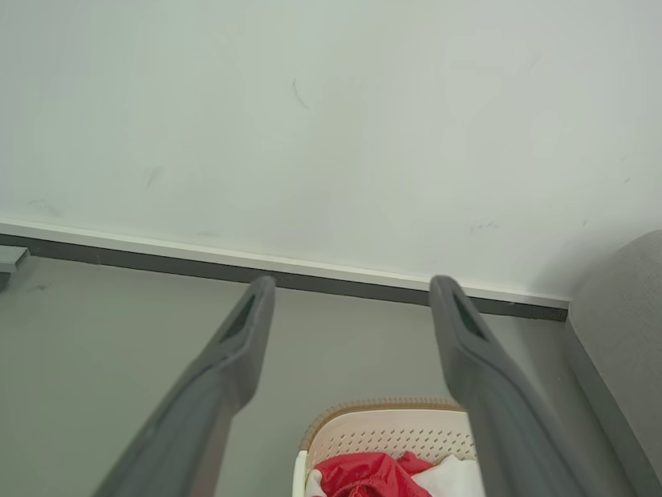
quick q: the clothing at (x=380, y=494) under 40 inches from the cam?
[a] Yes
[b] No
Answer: [a] Yes
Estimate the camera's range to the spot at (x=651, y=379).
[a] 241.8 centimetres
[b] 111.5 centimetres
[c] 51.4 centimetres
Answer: [c] 51.4 centimetres
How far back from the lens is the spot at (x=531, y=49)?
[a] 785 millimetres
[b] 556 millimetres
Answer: [b] 556 millimetres
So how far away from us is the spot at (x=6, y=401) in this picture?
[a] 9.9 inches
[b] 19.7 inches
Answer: [b] 19.7 inches
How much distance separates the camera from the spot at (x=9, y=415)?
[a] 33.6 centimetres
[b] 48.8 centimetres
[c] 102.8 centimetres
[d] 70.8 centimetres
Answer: [b] 48.8 centimetres
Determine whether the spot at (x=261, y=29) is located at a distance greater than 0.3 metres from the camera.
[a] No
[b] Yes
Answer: [b] Yes
